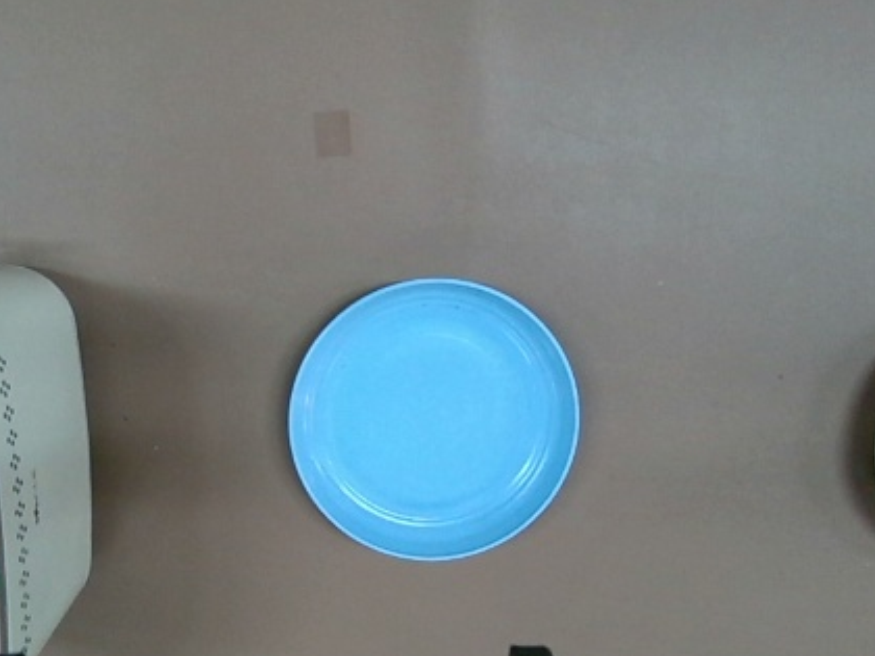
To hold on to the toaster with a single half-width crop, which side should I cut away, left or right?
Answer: right
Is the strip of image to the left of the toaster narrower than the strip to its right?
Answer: yes
